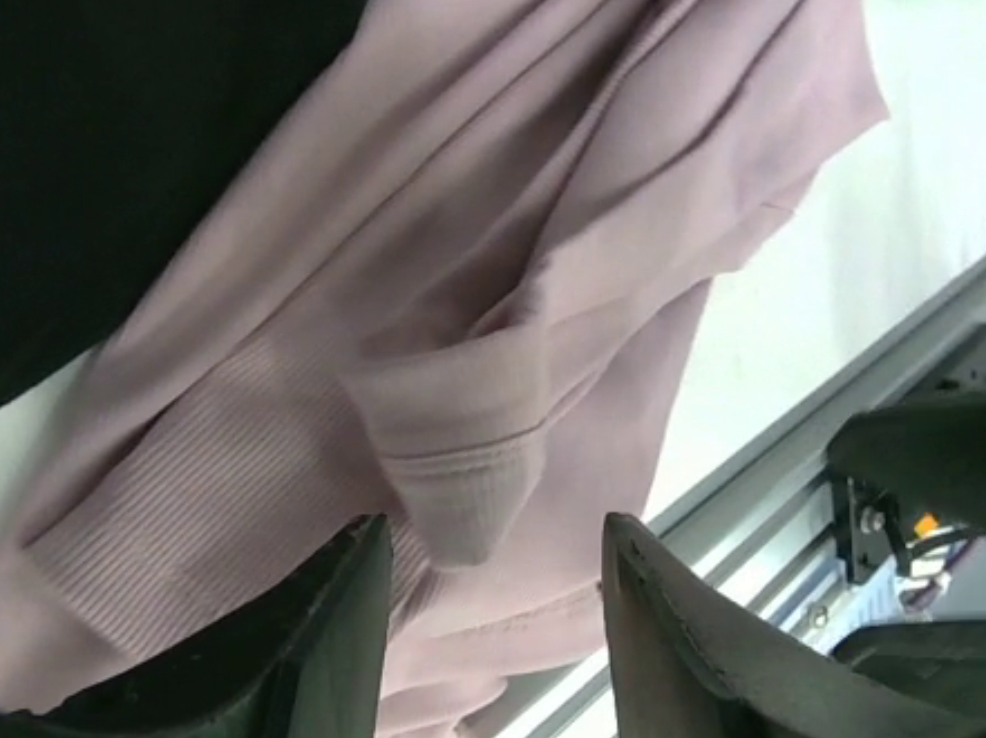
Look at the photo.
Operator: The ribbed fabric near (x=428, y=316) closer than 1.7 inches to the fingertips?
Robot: no
